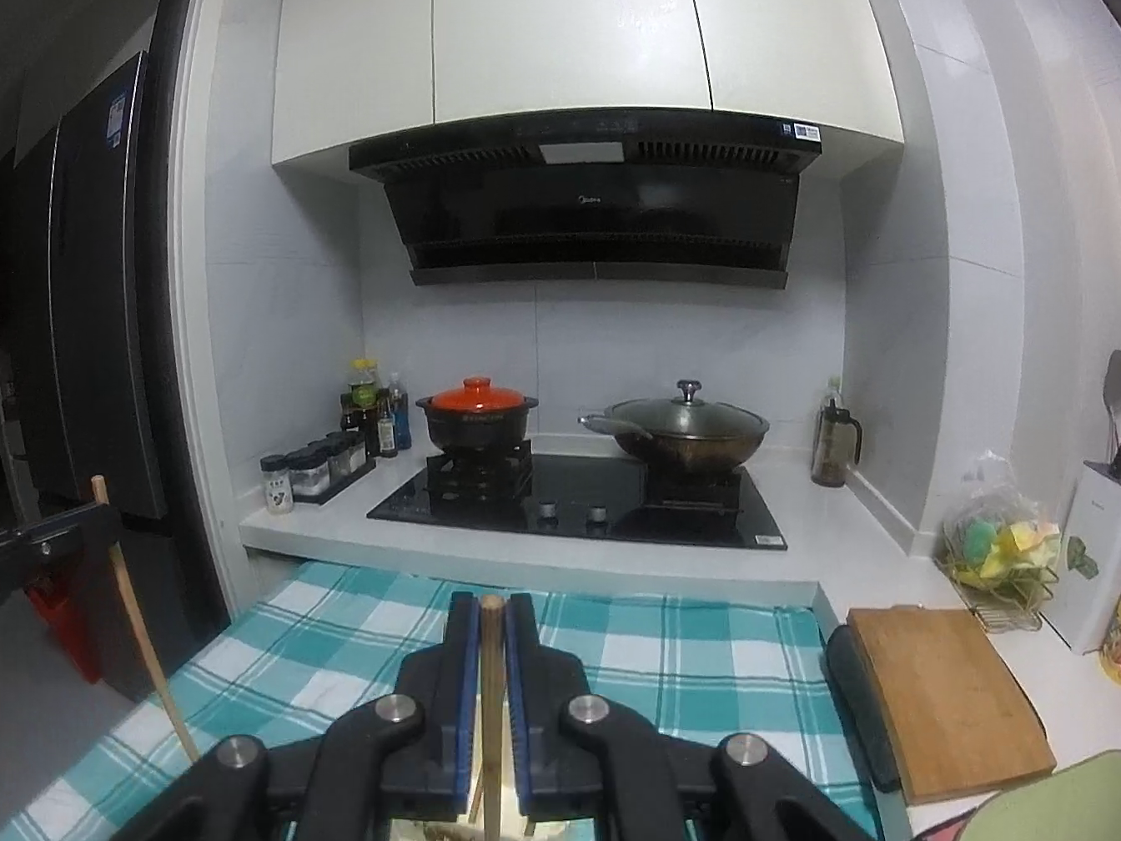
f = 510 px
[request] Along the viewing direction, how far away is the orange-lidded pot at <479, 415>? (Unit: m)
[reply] 0.964 meters
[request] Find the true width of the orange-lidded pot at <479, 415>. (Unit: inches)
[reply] 8.1 inches
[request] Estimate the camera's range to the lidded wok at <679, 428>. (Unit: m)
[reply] 0.835 meters
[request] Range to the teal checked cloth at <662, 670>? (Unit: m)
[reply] 0.579 meters
